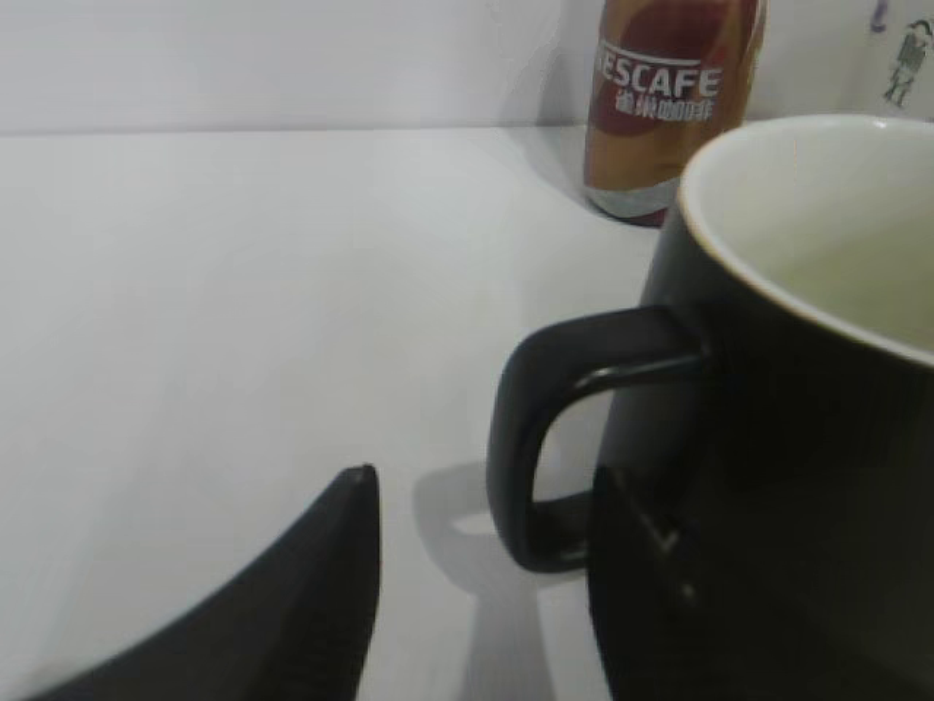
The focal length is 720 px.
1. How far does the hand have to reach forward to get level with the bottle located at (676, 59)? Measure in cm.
Close to 15.1 cm.
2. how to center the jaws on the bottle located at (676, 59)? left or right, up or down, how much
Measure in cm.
That's 6.5 cm to the right and 6.9 cm up.
